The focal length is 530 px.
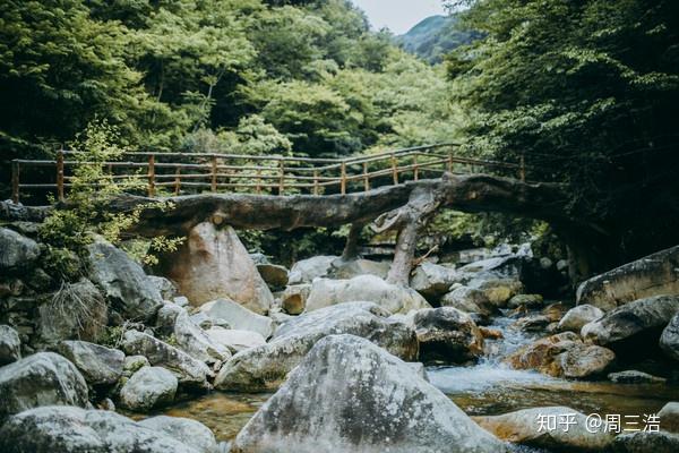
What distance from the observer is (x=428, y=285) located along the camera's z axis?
49.3 ft

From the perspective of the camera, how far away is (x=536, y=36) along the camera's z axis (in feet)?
46.1

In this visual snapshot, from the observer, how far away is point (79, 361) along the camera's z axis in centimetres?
666

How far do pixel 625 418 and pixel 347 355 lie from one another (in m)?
3.69

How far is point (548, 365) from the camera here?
883cm

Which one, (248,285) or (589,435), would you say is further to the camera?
(248,285)

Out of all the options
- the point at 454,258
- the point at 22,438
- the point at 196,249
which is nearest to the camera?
the point at 22,438

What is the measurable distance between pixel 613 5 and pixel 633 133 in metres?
3.49

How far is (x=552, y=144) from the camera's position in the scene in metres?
15.6

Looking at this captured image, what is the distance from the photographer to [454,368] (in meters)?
9.16

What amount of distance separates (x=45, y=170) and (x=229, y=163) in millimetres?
6758

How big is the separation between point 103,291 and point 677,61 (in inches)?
514

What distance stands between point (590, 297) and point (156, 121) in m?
13.8

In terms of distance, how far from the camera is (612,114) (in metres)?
13.5

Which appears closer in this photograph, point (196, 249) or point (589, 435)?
point (589, 435)

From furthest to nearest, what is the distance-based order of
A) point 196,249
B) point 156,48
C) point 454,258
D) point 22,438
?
1. point 454,258
2. point 156,48
3. point 196,249
4. point 22,438

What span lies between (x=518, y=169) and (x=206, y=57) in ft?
39.0

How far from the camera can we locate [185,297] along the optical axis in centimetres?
1172

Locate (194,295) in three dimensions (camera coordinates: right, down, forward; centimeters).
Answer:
(-348, 164, 1260)

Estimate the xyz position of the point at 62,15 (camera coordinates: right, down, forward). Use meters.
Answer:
(-7.04, -5.37, 13.39)

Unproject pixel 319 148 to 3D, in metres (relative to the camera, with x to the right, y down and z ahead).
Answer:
(-0.90, -3.51, 23.83)

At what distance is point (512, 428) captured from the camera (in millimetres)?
5504

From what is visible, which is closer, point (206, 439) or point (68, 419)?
point (68, 419)
